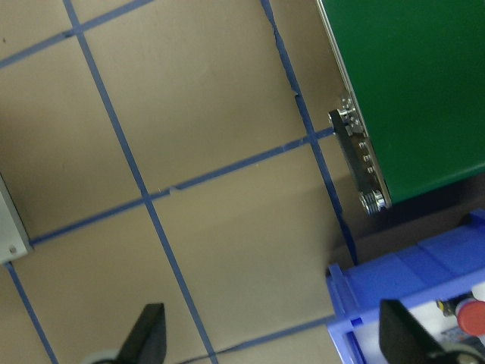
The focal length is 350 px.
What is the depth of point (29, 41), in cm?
47.4
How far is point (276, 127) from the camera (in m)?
0.456
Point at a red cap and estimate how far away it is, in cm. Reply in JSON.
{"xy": [470, 316], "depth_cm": 38.2}
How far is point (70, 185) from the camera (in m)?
0.497
